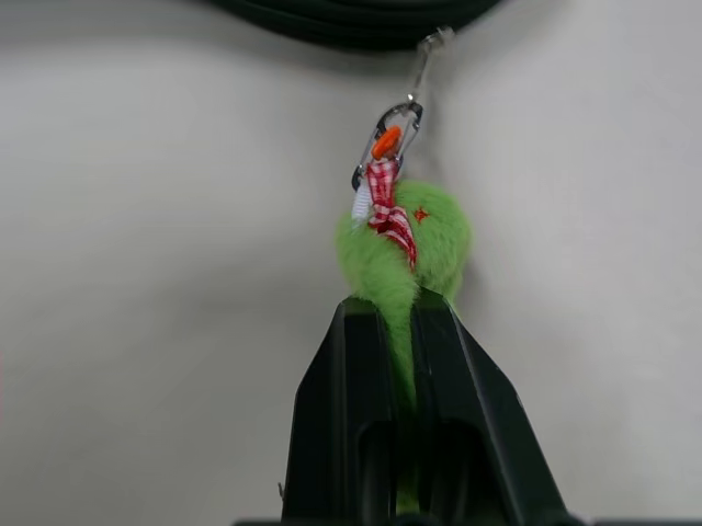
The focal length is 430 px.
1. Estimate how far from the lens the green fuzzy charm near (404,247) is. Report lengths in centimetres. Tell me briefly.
I'd say 9.0 cm.
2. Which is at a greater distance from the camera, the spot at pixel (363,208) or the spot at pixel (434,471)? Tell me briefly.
The spot at pixel (363,208) is the more distant one.
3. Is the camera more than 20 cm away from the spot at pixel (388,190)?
No
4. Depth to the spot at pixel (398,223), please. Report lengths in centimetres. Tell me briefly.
Roughly 9.2 cm from the viewpoint.
